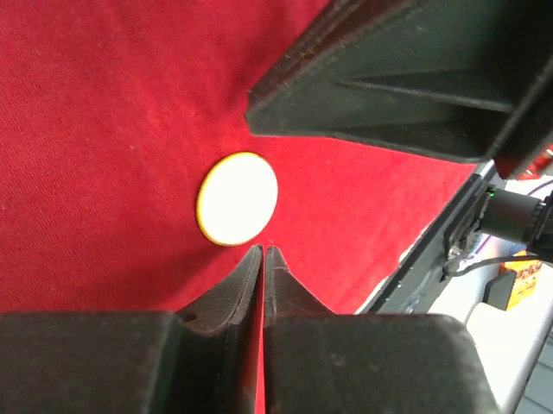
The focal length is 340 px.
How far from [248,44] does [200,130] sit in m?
0.04

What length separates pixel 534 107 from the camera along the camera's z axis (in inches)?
3.41

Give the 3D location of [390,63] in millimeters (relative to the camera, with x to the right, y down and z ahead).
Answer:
(30, -40, 91)

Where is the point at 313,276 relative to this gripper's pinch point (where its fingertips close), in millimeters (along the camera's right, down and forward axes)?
(29, 24, 70)

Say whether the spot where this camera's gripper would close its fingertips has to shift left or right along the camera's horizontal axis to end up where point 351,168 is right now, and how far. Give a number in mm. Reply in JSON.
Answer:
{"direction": "right", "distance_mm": 51}

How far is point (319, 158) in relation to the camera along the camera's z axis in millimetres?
185

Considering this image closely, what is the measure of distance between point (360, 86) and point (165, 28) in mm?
65

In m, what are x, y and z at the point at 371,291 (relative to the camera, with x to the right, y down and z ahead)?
(0.080, 0.069, 0.291)

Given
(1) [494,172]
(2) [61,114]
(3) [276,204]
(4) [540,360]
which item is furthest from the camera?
(4) [540,360]

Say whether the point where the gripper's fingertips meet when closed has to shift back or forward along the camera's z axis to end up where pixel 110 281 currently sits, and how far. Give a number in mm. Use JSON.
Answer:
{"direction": "back", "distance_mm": 27}

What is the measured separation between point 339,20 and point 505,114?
5.3 cm

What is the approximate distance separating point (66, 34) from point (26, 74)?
15 mm

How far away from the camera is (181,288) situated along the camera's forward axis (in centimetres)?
14.6

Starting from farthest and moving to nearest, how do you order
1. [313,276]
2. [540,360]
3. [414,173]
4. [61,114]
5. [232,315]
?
[540,360] → [414,173] → [313,276] → [61,114] → [232,315]

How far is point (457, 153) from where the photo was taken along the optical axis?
108mm

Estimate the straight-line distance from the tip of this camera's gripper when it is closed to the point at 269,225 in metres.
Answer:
0.03

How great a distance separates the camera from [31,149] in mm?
94

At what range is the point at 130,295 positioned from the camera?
0.425 feet

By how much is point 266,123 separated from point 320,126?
0.02 meters

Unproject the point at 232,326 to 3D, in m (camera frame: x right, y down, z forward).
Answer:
(-0.009, 0.023, 0.067)

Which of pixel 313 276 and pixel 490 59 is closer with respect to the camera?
pixel 490 59

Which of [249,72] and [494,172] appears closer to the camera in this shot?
[249,72]

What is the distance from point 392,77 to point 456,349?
0.270 feet

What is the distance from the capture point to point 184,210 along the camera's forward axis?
135mm

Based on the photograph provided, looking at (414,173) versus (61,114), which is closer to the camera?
(61,114)

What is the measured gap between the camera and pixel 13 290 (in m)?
0.10

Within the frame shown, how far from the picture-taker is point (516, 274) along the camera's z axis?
27.35 inches
